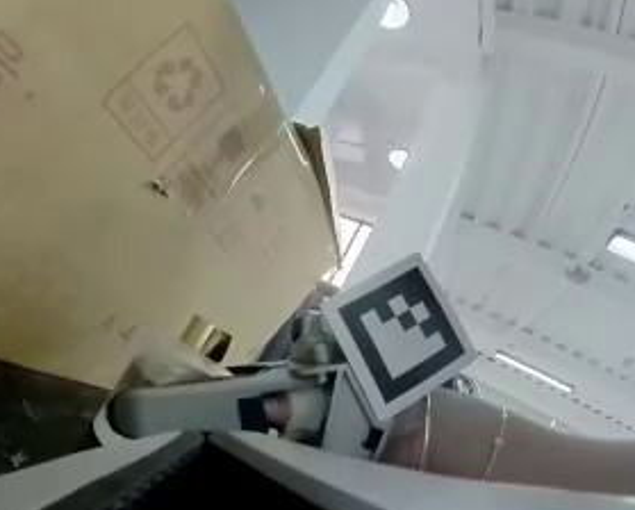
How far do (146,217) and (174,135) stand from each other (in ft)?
0.183

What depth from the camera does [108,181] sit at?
0.551ft

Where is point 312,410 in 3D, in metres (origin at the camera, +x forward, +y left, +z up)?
(0.167, -0.001, -0.078)

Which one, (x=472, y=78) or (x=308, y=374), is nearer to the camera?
(x=308, y=374)

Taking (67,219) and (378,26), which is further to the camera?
(378,26)

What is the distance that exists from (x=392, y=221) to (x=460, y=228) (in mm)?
2087

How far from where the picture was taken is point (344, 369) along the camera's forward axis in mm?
161

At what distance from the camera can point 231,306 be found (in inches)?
12.82

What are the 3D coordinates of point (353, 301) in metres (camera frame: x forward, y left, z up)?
(0.174, -0.018, -0.023)

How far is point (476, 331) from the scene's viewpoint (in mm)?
5011

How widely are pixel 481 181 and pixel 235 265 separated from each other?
2.967 metres

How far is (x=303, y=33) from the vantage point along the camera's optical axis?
892 millimetres

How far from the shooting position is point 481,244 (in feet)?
10.849

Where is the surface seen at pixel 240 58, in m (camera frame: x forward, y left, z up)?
(0.207, 0.044, 0.131)

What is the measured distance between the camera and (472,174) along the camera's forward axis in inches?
110.62

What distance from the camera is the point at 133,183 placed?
0.596 feet

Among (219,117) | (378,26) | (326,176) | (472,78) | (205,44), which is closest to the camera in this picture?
(205,44)

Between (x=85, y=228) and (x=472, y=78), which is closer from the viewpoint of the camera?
(x=85, y=228)

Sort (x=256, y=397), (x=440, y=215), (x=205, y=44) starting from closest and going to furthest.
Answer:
(x=256, y=397) < (x=205, y=44) < (x=440, y=215)

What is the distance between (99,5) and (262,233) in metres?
0.221

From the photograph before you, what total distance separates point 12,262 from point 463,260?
14.086ft

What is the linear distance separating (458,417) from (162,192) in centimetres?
21.8

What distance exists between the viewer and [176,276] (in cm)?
24.5
